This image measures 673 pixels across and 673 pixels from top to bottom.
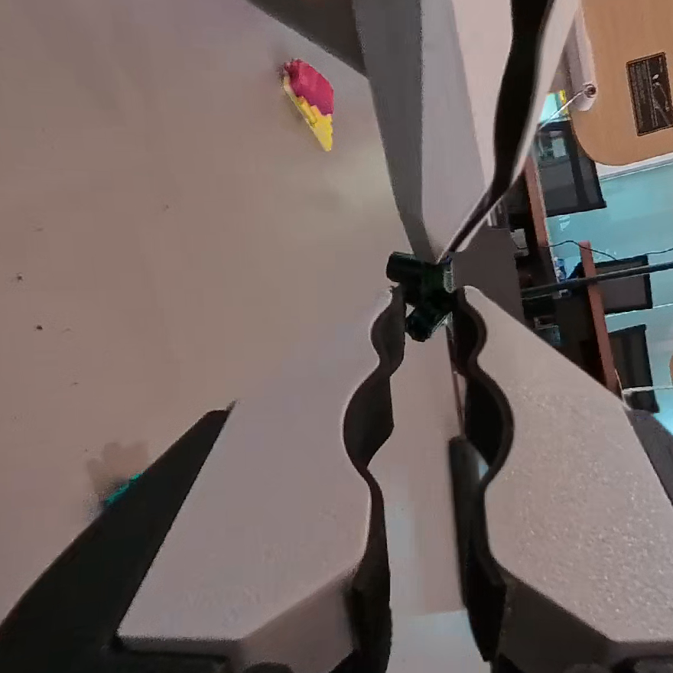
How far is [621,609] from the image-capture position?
0.062 meters

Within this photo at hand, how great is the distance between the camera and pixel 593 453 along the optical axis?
0.270ft

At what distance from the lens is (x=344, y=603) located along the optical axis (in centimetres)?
7.0

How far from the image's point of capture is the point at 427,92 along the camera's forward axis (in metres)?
0.095

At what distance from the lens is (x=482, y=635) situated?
7.4 cm

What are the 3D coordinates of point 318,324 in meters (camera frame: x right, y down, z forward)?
(-0.005, -0.005, 0.296)

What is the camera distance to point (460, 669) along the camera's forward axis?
399mm

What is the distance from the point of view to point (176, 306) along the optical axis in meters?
0.201

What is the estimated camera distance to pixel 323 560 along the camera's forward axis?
0.239 feet

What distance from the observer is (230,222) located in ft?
0.794

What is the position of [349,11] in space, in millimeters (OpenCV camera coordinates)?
(3, -54, 105)
